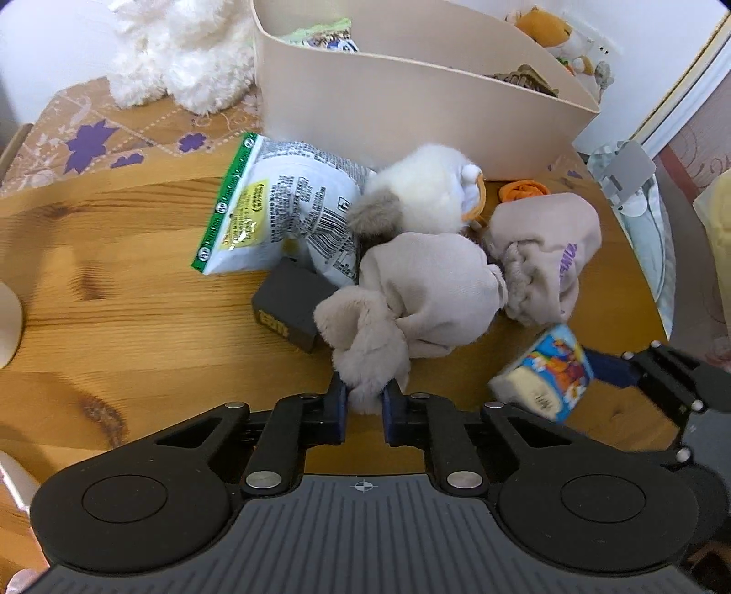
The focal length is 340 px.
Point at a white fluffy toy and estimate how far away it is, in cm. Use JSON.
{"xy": [188, 50], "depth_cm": 19.2}
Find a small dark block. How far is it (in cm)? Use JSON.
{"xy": [285, 302], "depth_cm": 17.7}
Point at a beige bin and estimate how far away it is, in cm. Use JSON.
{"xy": [412, 87], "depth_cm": 15.6}
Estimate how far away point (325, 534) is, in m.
0.05
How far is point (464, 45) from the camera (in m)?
0.30
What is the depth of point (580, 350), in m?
0.19
